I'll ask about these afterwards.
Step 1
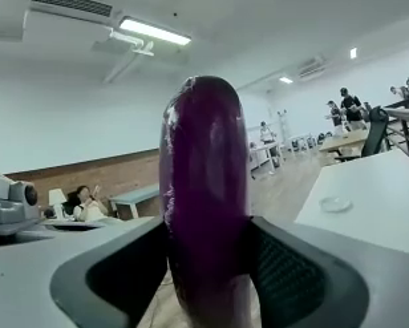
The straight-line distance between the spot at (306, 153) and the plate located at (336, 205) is 6.09 metres.
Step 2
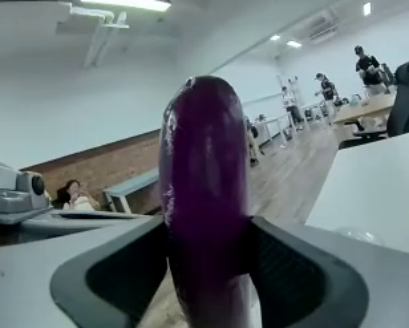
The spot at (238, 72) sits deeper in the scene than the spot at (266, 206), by 2.40 metres.
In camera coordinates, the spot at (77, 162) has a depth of 2.84 metres.
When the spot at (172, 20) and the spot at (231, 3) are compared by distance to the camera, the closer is the spot at (231, 3).
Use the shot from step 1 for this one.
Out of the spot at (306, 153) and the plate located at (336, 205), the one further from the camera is the spot at (306, 153).
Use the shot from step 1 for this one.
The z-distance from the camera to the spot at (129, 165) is 3.65 metres.
